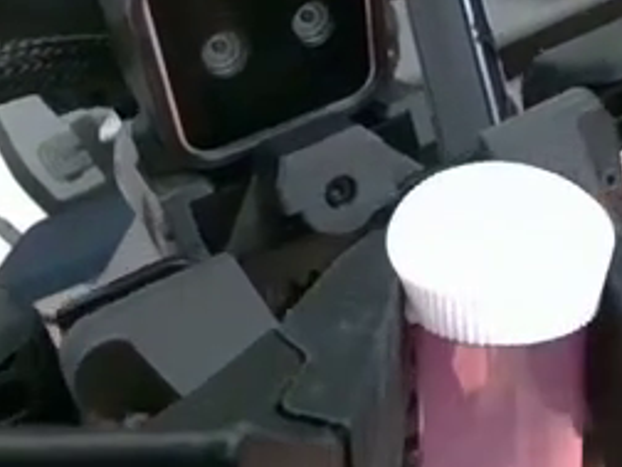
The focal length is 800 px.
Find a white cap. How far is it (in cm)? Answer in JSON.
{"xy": [499, 231], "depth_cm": 9.2}
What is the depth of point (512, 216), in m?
0.094
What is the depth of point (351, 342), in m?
0.071
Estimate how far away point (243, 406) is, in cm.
6.0
